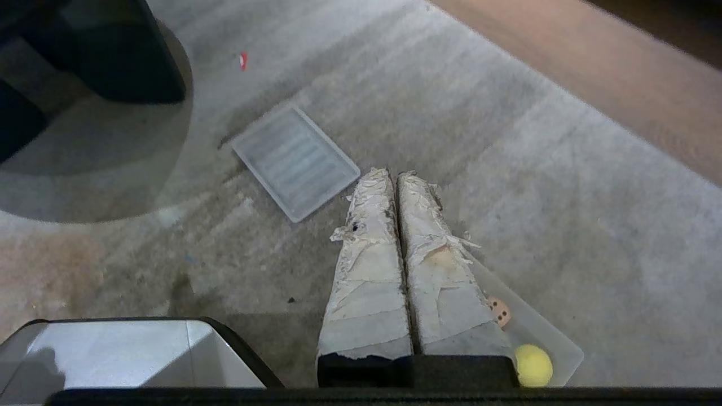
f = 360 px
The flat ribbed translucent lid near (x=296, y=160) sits 82 cm from the camera.
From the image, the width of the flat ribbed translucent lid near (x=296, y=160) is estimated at 18 cm.
